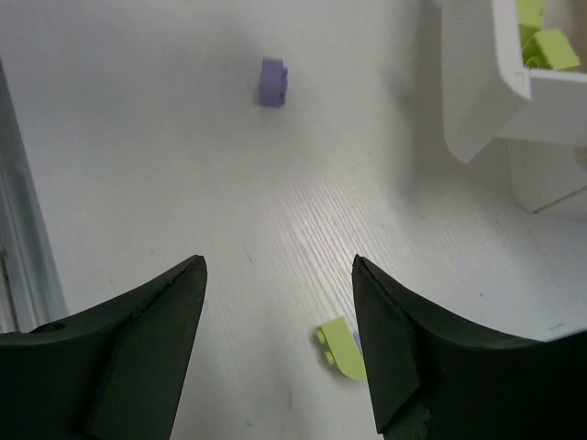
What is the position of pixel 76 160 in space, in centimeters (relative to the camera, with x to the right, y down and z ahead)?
(-20.4, -6.1, 33.5)

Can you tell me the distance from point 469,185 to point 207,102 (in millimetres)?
264

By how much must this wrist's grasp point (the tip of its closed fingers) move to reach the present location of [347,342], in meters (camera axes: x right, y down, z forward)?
(0.045, 0.069, 0.113)

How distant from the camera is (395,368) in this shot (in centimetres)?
9.0

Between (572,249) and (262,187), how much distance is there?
11.17 inches

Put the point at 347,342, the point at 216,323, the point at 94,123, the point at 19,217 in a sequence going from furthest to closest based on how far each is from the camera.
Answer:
the point at 94,123, the point at 19,217, the point at 216,323, the point at 347,342

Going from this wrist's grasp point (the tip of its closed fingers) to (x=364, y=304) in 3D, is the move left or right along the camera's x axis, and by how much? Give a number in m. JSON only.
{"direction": "right", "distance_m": 0.031}

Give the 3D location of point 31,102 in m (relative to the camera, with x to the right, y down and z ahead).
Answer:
(-0.260, -0.122, 0.352)

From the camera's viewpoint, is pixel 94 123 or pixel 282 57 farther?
pixel 282 57

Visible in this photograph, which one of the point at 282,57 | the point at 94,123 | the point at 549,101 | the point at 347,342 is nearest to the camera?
the point at 549,101

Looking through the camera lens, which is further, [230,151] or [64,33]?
[64,33]

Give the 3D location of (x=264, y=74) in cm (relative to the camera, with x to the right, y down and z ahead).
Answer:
(-2.7, -13.8, 32.8)

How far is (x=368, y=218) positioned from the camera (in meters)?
0.32

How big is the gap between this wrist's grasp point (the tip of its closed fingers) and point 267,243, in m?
0.17

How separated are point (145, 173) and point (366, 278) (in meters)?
0.27

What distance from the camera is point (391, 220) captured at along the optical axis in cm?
32.3

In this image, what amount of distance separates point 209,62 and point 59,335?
35.6cm

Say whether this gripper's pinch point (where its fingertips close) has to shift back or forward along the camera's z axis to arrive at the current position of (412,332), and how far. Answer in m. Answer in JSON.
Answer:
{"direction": "back", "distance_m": 0.071}

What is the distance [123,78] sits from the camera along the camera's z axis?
361 millimetres

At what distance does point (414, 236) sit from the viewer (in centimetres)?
31.9

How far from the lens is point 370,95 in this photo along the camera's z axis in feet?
1.18

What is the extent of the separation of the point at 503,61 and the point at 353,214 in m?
0.16

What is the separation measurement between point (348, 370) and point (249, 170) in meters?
0.19

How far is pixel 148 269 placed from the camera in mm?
306

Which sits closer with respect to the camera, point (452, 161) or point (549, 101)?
point (549, 101)

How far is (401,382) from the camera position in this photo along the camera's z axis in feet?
0.28

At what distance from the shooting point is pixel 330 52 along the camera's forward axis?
14.72 inches
